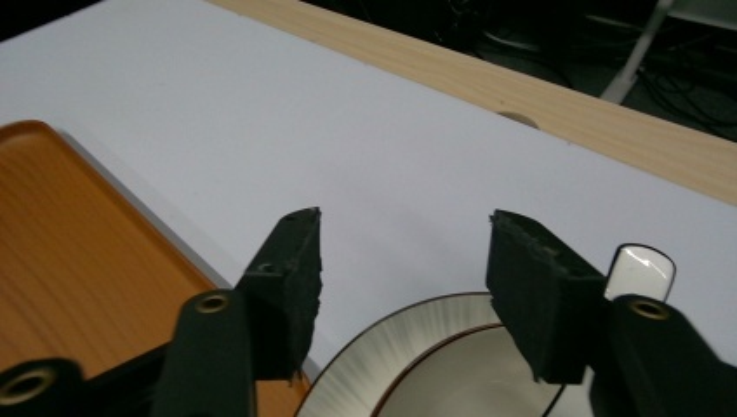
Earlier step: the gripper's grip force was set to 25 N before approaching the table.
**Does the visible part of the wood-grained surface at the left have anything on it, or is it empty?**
The visible part of it is empty.

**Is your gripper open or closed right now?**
It is open.

**How far back from the lens is the wooden orange-brown tray at column 77, row 261? (in centimetres)**
24.6

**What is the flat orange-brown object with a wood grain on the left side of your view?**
It is a wooden tray.

**How far is the spot at pixel column 289, row 263 away from the spot at pixel column 369, row 145? (in centimetres)**
23.2

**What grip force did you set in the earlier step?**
25 N

